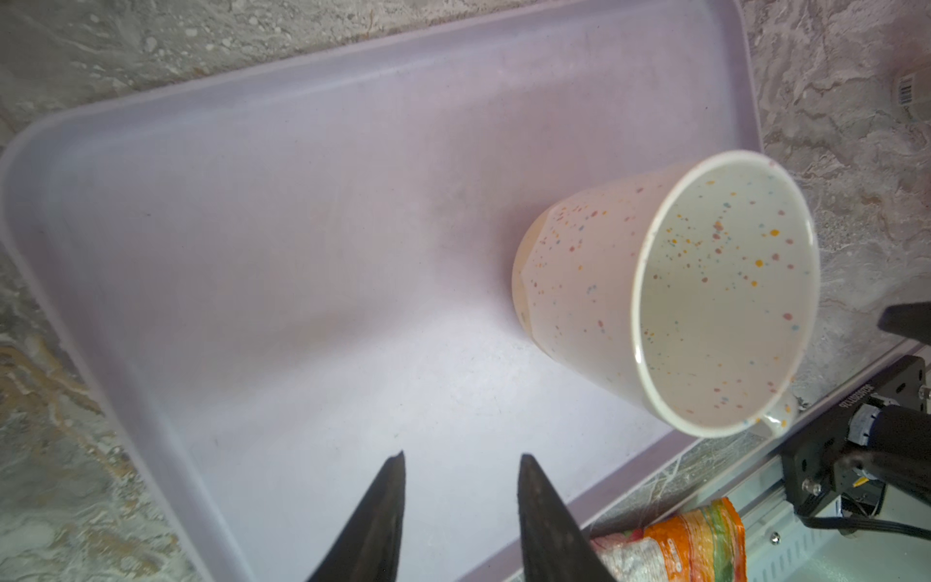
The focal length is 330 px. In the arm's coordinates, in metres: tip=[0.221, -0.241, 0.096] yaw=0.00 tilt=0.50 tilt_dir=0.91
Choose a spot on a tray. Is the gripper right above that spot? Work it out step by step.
Tray: pixel (263, 229)
Where the gripper would land: (413, 376)
Offset right in the picture: about -0.066 m
Offset up in the picture: about 0.070 m
Picture right, in the arm's axes = (cos(yaw), sin(yaw)) = (cos(0.00), sin(0.00)) = (1.000, 0.000)
Picture up, in the arm's axes = (-sin(yaw), cos(yaw)) = (0.000, 1.000)
Move = offset right * picture right + offset up * picture up = -0.066 * (1.000, 0.000) + 0.070 * (0.000, 1.000) = (-0.066, 0.070) m
Target = tip + move = (0.221, -0.241) + (-0.066, 0.070) = (0.155, -0.171) m
Distance to move = sqrt((-0.066)^2 + 0.070^2) = 0.096 m
Lined up (within 0.02 m)? 0.096 >= 0.02, so no
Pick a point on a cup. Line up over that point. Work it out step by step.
Cup: pixel (713, 324)
Where the gripper would land: (413, 376)
Offset right in the picture: about 0.123 m
Offset up in the picture: about 0.029 m
Picture right, in the arm's axes = (cos(yaw), sin(yaw)) = (cos(0.00), sin(0.00)) = (1.000, 0.000)
Picture up, in the arm's axes = (-sin(yaw), cos(yaw)) = (0.000, 1.000)
Move = offset right * picture right + offset up * picture up = 0.123 * (1.000, 0.000) + 0.029 * (0.000, 1.000) = (0.123, 0.029) m
Target = tip + move = (0.221, -0.241) + (0.123, 0.029) = (0.344, -0.212) m
Distance to move = sqrt(0.123^2 + 0.029^2) = 0.126 m
Already lined up (within 0.02 m)? 0.126 >= 0.02, so no
